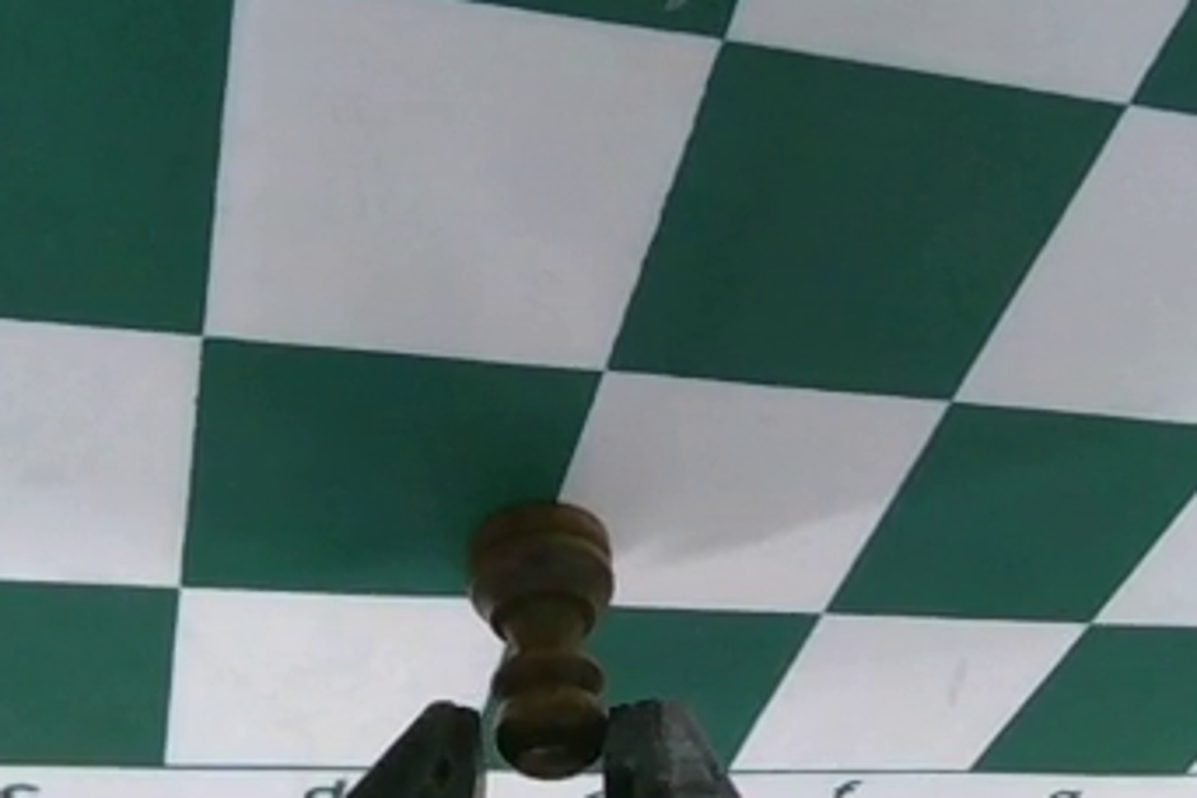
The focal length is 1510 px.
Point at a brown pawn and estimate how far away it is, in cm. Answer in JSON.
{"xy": [544, 544], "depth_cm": 15.5}
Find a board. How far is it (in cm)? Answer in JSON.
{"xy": [1195, 141], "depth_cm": 13.2}
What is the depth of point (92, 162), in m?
0.117
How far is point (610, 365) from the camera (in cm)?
14.3
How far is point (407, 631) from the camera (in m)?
0.171
